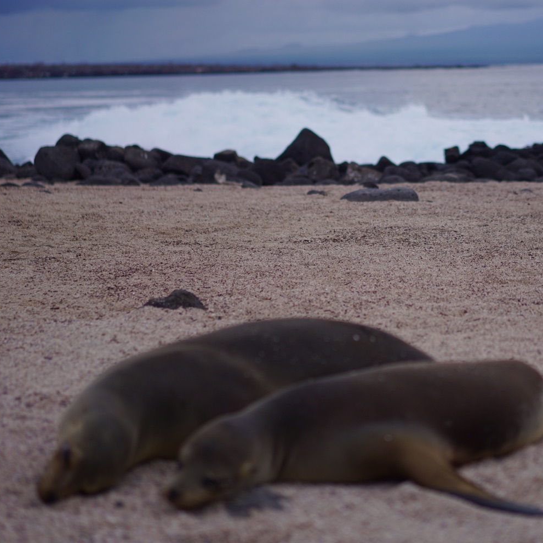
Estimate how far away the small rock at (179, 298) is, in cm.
360.2
